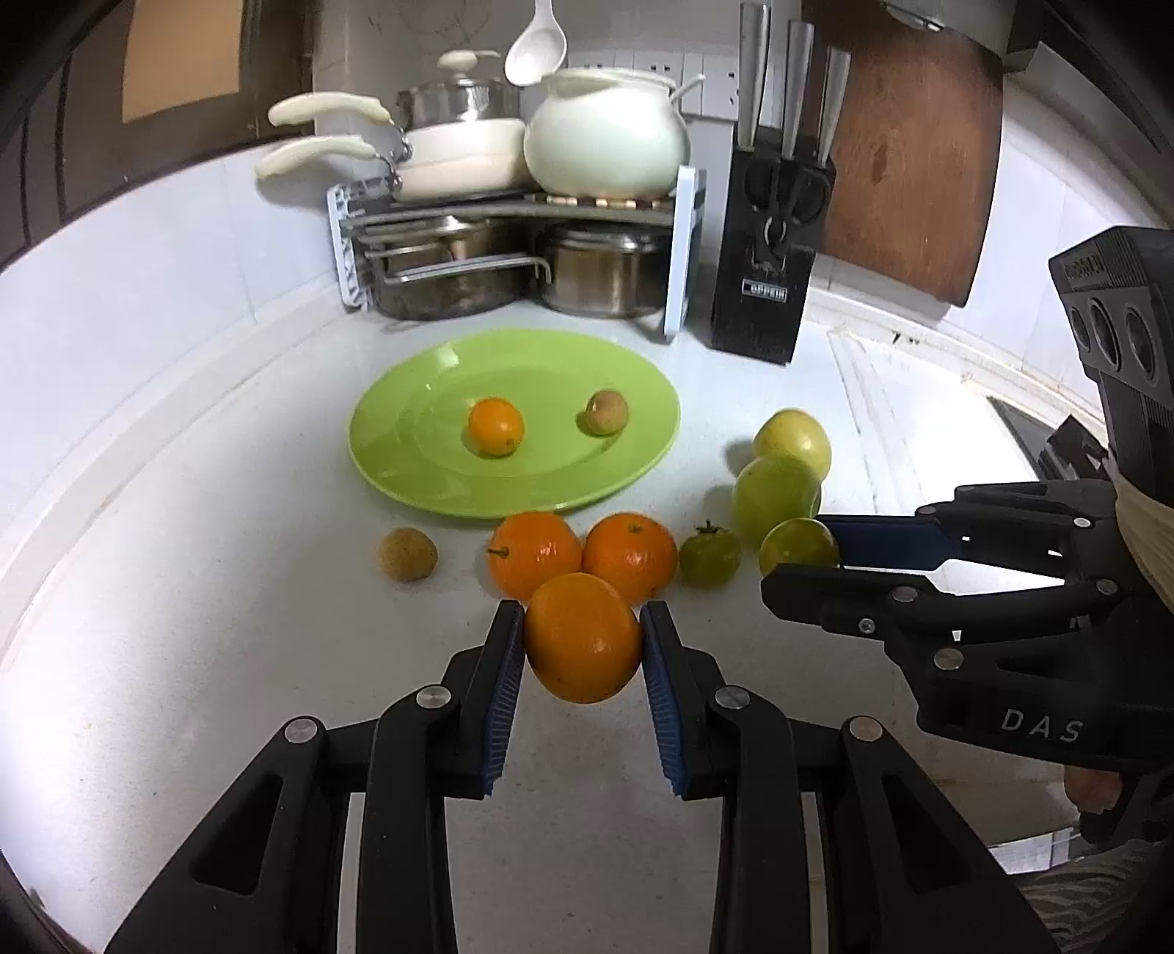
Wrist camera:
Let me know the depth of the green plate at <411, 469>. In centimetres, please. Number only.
24.7
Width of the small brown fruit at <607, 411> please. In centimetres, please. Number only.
2.8
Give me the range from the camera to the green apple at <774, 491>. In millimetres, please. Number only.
200
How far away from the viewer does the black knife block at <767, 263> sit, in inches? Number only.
13.3
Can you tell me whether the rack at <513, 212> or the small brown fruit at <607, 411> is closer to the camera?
small brown fruit
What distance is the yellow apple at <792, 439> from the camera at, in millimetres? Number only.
232
